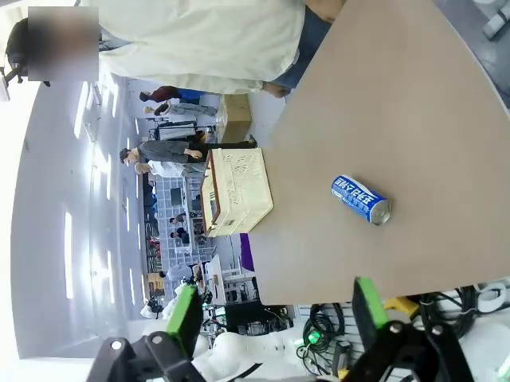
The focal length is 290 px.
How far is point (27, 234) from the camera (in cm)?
220.1
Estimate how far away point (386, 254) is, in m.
0.435
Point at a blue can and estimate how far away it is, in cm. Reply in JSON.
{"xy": [372, 206], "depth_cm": 40.1}
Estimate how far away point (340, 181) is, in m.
0.466
